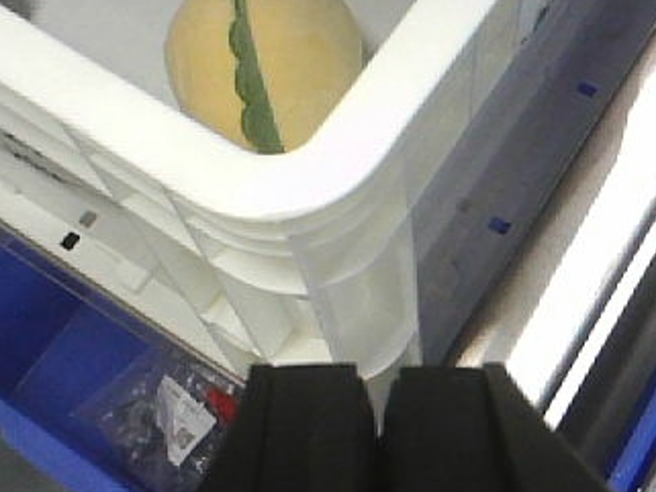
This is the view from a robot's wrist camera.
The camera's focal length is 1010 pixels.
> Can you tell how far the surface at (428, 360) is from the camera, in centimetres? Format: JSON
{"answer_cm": 37.1}
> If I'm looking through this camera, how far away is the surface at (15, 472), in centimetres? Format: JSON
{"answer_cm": 110.5}
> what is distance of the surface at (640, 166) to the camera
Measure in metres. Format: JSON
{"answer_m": 0.388}
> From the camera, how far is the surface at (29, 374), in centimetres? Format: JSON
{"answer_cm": 85.0}
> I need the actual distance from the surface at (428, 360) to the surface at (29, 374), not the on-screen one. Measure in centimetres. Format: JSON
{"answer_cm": 55.7}
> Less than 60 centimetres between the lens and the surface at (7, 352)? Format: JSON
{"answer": false}
